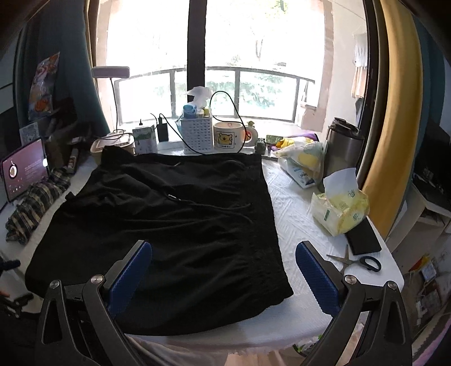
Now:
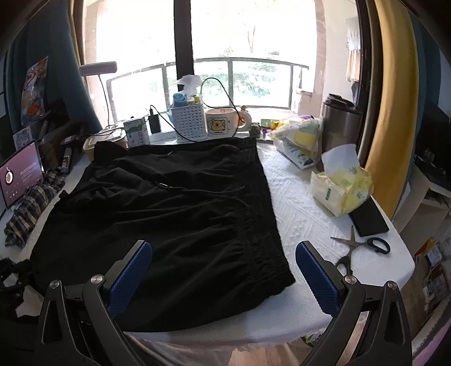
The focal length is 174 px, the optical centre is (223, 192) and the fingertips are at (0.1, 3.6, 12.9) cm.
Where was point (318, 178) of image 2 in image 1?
[319, 200]
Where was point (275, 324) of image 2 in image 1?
[273, 331]
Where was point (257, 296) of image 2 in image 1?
[258, 306]
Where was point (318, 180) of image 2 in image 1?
[318, 201]
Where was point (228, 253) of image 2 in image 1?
[233, 266]
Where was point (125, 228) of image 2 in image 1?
[132, 237]
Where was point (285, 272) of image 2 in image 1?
[285, 285]
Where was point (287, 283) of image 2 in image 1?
[285, 295]
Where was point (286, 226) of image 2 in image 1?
[286, 243]
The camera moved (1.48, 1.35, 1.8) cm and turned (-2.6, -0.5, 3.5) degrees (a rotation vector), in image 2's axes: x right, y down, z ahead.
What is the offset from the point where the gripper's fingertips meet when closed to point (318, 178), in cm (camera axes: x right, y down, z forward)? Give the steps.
Match in image 1: (319, 200)
Lens distortion: too large to triangulate
Depth: about 26.2 cm
Right of the camera: about 16.1 cm
Down from the camera: about -2.4 cm
From the fingertips = (right, down, depth) - fingertips = (16.1, -2.4, 26.2) - (0.1, 3.6, 12.9) = (16.0, -6.0, 13.3) cm
Between the fingers? no
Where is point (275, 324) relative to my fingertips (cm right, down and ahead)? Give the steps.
Match in image 1: (273, 331)
Lens distortion: too large to triangulate
Depth: about 13.7 cm
Right of the camera: about 5.4 cm
Down from the camera: about 13.8 cm
From the fingertips = (right, down, depth) - fingertips = (5.4, 13.8, 13.7) - (0.1, 3.6, 12.9) = (5.3, 10.2, 0.8) cm
Between the fingers? no
